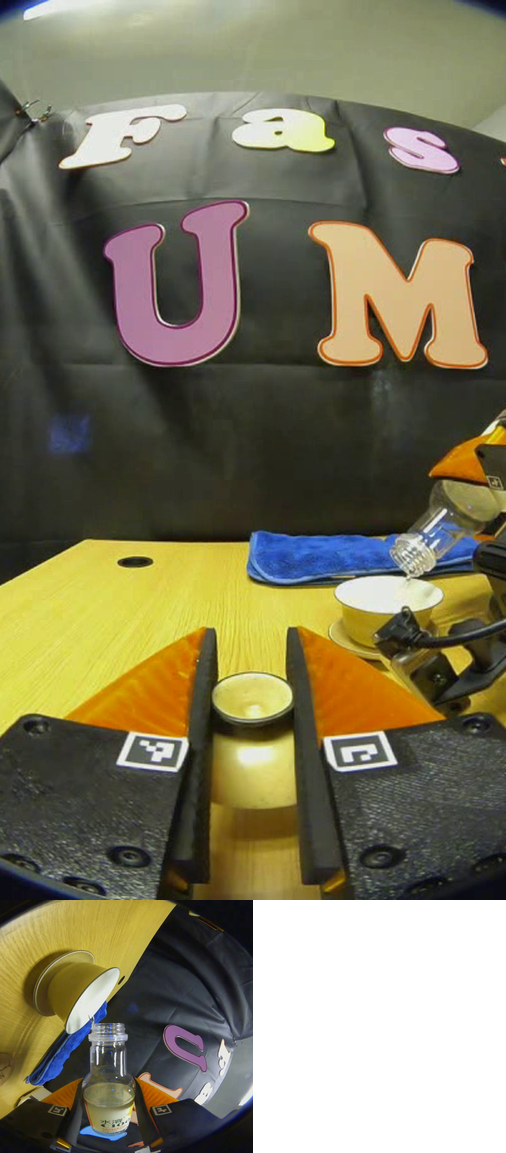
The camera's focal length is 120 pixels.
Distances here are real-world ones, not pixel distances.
(1) How far does the spot at pixel (143, 1003) sit from the spot at pixel (188, 968)?
Solution: 395 mm
(2) i need the depth for the spot at pixel (48, 1084)
Solution: 370 mm
(3) Of the spot at pixel (73, 1066) and the spot at pixel (203, 1037), which one is farther from the camera?
Solution: The spot at pixel (203, 1037)
